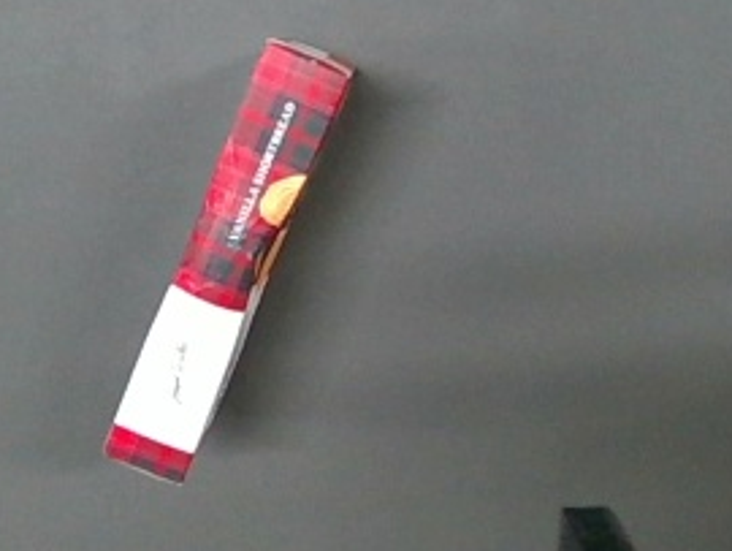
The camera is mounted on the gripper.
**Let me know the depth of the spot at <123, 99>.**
548mm

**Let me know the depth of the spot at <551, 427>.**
591mm

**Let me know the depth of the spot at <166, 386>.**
497mm

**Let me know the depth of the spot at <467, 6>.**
539mm

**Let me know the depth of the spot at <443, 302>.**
574mm

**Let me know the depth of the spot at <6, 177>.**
556mm

